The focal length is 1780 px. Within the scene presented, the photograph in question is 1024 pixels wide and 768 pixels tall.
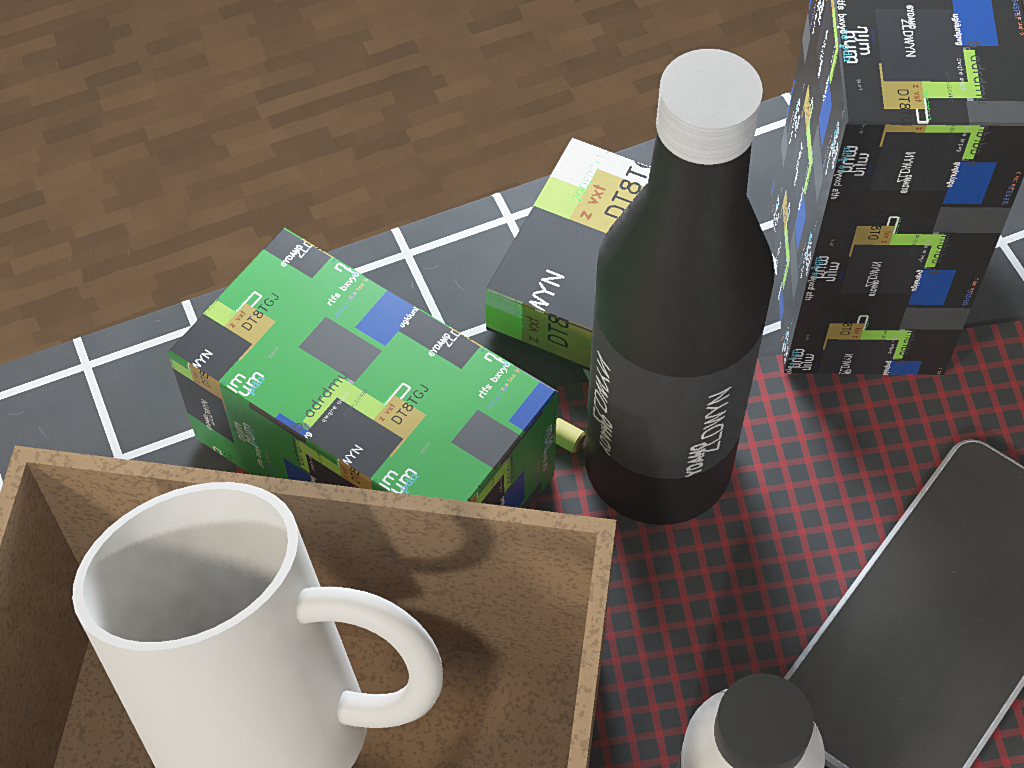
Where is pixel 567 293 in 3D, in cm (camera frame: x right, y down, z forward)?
(2.3, -3.7, 72.4)

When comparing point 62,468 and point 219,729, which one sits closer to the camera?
point 219,729

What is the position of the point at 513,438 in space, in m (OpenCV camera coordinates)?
(0.001, 0.020, 0.648)

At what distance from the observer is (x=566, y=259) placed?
0.73m

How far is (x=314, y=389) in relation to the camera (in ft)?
2.16

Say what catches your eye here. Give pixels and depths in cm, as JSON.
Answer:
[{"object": "box", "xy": [359, 388], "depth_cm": 65.8}, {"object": "bottle", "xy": [681, 303], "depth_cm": 57.7}]

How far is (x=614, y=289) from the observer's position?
1.938 ft

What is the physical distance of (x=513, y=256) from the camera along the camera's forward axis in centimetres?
73.3

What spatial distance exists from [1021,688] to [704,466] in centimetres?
14.4

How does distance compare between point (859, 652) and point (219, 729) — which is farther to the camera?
point (859, 652)

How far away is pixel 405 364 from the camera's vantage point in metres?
0.66

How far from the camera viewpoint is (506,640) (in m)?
0.66

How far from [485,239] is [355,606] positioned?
30.7 cm

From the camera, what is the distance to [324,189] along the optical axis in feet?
6.35

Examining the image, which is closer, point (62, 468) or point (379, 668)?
point (62, 468)

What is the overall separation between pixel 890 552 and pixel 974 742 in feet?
0.26

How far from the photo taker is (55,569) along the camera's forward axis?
2.064 feet

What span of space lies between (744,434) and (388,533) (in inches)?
7.56
